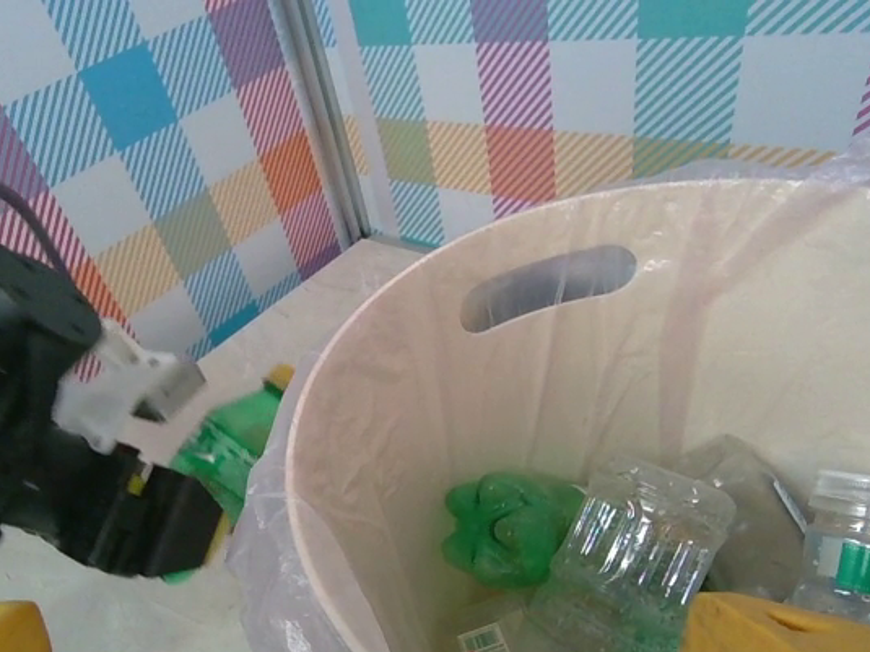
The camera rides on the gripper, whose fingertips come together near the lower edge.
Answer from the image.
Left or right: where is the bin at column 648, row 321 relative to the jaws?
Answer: Going by the photo, right.
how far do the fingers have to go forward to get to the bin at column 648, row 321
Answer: About 238 mm, forward only.
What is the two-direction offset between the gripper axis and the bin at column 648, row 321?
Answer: It's 147 mm right and 37 mm down.
